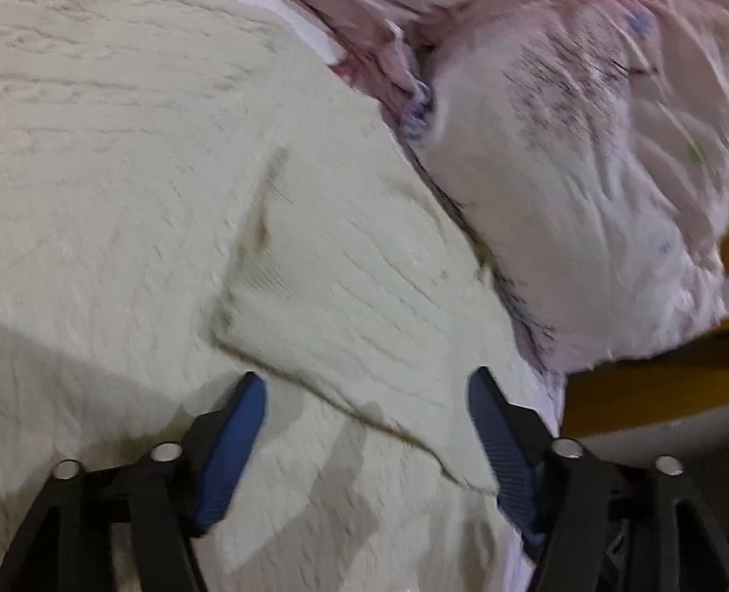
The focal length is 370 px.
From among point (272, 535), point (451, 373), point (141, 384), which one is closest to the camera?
point (141, 384)

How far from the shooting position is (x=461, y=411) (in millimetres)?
248

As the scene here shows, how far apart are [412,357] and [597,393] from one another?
5.590 feet

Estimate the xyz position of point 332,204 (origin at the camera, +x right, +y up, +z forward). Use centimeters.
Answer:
(-1.6, 4.5, 17.8)

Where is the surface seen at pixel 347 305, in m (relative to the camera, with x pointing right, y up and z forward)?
(-0.008, -0.004, 0.171)

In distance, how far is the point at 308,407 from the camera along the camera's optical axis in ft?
0.449

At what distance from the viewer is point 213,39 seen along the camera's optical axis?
4.96 inches

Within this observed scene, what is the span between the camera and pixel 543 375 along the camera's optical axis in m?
0.575

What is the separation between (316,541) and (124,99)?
0.173 metres

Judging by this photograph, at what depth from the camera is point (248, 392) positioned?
0.100 m

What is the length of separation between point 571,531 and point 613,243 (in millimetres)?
322

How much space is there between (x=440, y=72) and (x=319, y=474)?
27.5 centimetres

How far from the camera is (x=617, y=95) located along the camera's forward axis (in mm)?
212

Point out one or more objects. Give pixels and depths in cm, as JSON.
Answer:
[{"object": "folded sleeve", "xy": [370, 323], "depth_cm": 18.3}]

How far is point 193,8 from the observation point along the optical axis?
0.116m

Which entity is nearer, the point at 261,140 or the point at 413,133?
the point at 261,140

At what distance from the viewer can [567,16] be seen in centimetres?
19.1

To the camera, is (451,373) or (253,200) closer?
(253,200)
